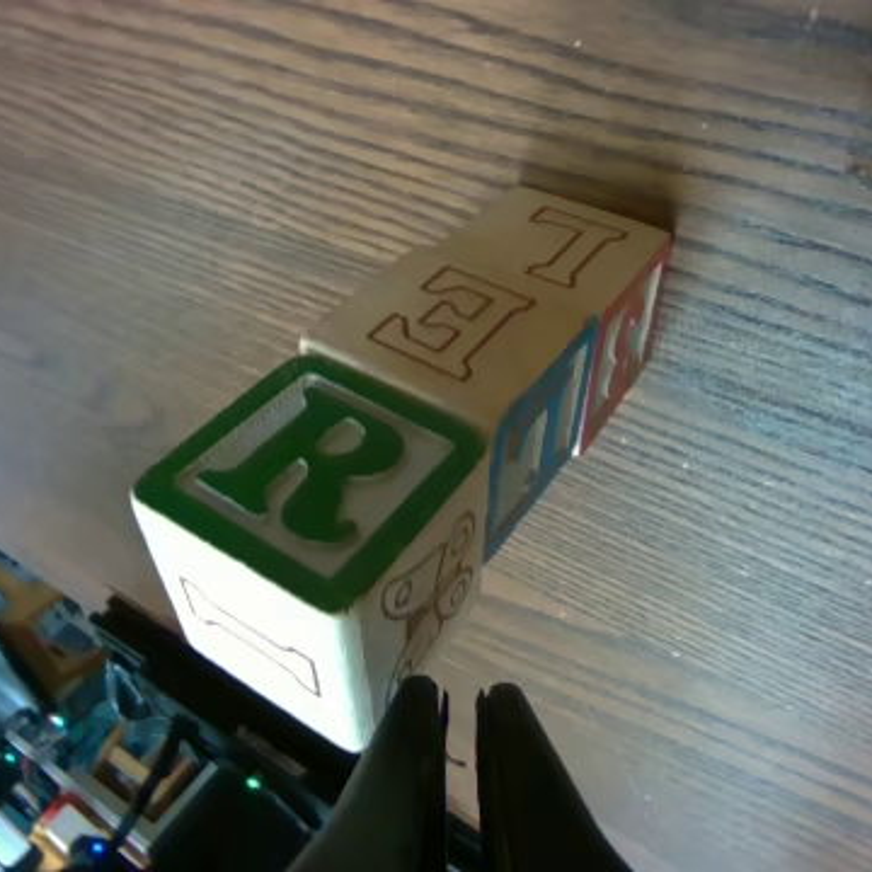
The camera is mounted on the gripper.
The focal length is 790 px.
Please report the distance between the lens and the wooden cube @ (308,509).
0.085 metres.
For my lab report, what is the width of the wooden cube @ (308,509)?
0.038 metres.
